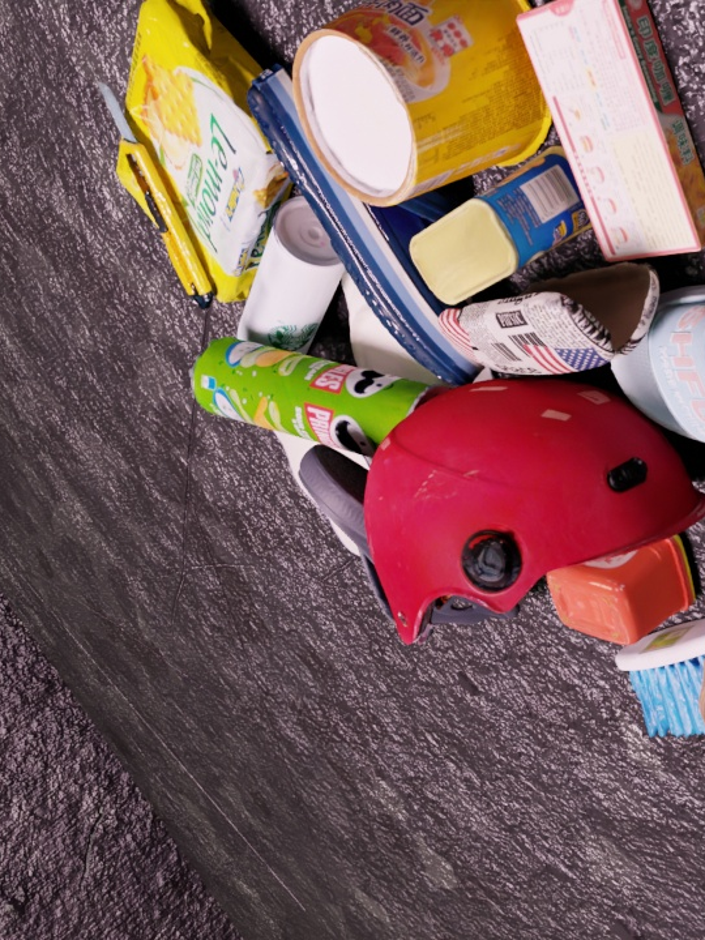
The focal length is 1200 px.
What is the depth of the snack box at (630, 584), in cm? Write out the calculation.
Edges: (558, 616), (693, 577)
Physical span parallel to the image plane ~ 10.6 cm
Apparent span = sqrt((693 - 558)**2 + (616 - 577)**2) = 141 px
Distance from the camera = focal length * physical span / apparent span = 1200 * 10.6 / 141 = 90.2 cm
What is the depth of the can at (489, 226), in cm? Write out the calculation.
Edges: (421, 276), (575, 184)
Physical span parallel to the image plane ~ 11.5 cm
Apparent span = sqrt((575 - 421)**2 + (276 - 184)**2) = 179 px
Distance from the camera = focal length * physical span / apparent span = 1200 * 11.5 / 179 = 77.1 cm
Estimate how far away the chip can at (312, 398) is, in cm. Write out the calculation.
Edges: (192, 369), (400, 422)
Physical span parallel to the image plane ~ 17.3 cm
Apparent span = sqrt((400 - 192)**2 + (422 - 369)**2) = 215 px
Distance from the camera = focal length * physical span / apparent span = 1200 * 17.3 / 215 = 96.6 cm
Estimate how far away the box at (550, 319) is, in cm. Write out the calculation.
Edges: (446, 336), (659, 280)
Physical span parallel to the image plane ~ 13.9 cm
Apparent span = sqrt((659 - 446)**2 + (336 - 280)**2) = 220 px
Distance from the camera = focal length * physical span / apparent span = 1200 * 13.9 / 220 = 75.8 cm
